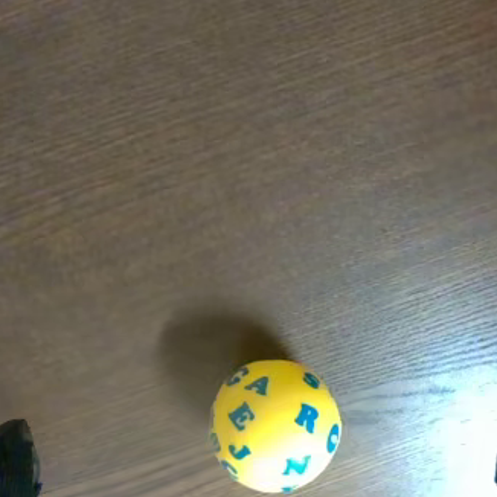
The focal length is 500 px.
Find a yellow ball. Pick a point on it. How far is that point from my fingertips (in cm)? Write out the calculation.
Where the fingertips would meet: pixel (272, 448), depth ~ 9.5 cm
Yellow ball: pixel (275, 421), depth ~ 22.7 cm
Ahead = object depth - fingertip depth = 22.7 - 9.5 = 13.2 cm
Right of the fingertips ~ 0.1 cm
Down from the fingertips ~ 3.6 cm
Total distance = sqrt(ahead**2 + right**2 + down**2) = sqrt(13.2**2 + 0.1**2 + 3.6**2) = 13.7 cm
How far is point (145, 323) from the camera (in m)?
0.275
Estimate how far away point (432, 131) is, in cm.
27.5
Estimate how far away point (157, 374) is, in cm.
28.0
